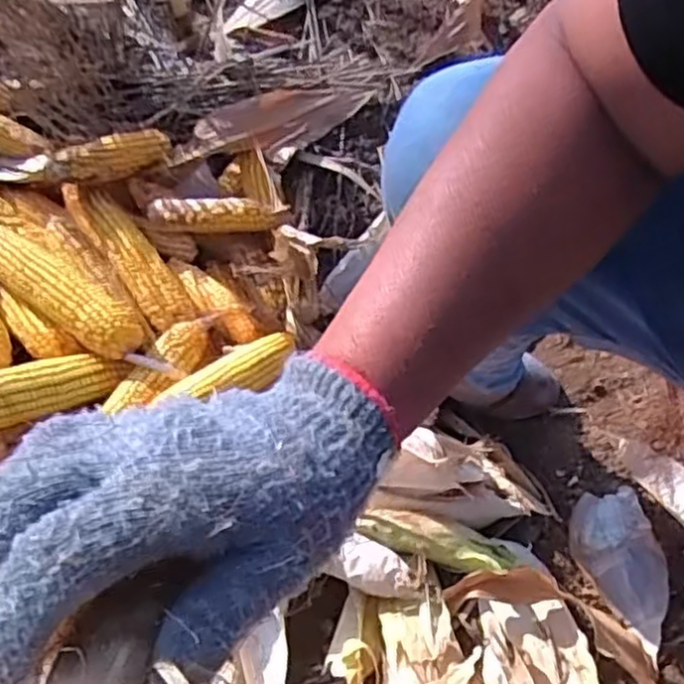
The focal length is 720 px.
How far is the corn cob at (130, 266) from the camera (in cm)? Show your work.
Endpoints: (74, 184), (176, 323)
True size ≈ 19.7 cm
Apparent size = √((176 − 74)² + (323 − 184)²) = 172 px
Depth = focal length × true size / apparent size = 720 × 19.7 / 172 = 82.5 cm
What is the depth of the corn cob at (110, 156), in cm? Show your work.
Endpoints: (48, 173), (171, 142)
True size ≈ 15.0 cm
Apparent size = √((171 − 48)² + (173 − 142)²) = 127 px
Depth = focal length × true size / apparent size = 720 × 15.0 / 127 = 85.0 cm
